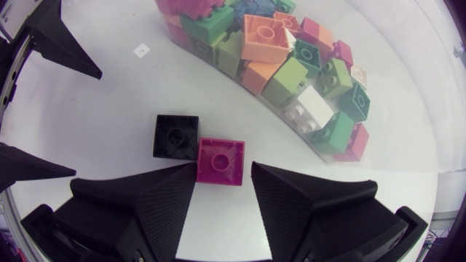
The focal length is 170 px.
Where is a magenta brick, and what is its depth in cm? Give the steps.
Pixel: (220, 156)
Endpoints: (198, 159), (242, 163)
Apparent size = √((242 - 198)² + (163 - 159)²) = 44 px
Physical size ≈ 3.2 cm
Distance = focal length × physical size / apparent size = 170 × 3.2 / 44 = 12.4 cm
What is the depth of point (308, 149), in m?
0.142
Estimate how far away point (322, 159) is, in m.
0.140
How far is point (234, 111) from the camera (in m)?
0.146
